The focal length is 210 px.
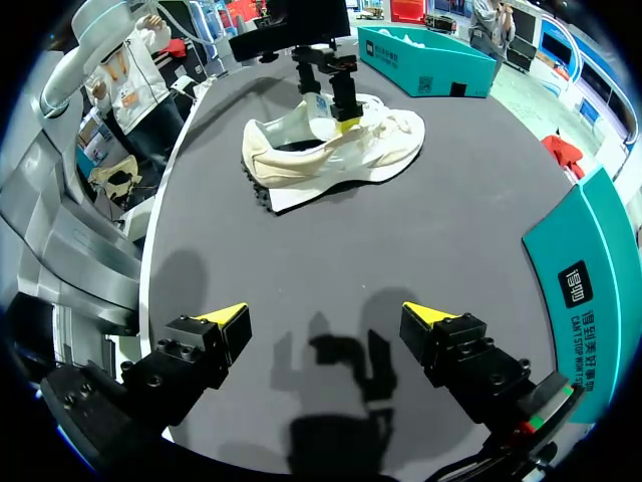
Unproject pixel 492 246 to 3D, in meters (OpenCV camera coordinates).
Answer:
(0.235, 0.021, 0.227)

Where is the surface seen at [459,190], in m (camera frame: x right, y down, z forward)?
(0.211, -0.064, 0.275)

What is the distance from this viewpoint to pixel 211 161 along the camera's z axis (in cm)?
39.3

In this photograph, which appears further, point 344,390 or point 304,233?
point 304,233

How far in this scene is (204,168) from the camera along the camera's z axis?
38.6 cm

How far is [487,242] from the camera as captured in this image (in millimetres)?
231

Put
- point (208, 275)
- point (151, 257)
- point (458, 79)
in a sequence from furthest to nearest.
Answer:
point (458, 79) > point (151, 257) > point (208, 275)

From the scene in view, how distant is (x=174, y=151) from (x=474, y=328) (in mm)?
694

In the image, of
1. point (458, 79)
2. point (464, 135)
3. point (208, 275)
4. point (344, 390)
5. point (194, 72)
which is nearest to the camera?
point (344, 390)

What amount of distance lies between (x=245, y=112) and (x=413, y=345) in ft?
1.924

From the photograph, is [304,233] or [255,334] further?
[304,233]

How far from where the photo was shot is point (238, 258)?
0.275m

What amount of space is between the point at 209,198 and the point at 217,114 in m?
0.349

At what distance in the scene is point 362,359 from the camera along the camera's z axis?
19.7 cm

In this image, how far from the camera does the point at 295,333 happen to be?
0.220 meters

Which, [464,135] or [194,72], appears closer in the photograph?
[464,135]

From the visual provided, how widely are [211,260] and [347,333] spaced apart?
0.214m

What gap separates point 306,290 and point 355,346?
3.42 inches

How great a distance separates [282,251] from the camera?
0.270 m

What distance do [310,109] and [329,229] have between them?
16.4 cm

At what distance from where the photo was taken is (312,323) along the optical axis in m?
0.224

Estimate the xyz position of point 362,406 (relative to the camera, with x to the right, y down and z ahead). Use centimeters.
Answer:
(4.3, 18.9, 17.0)

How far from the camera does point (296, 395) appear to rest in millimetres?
185
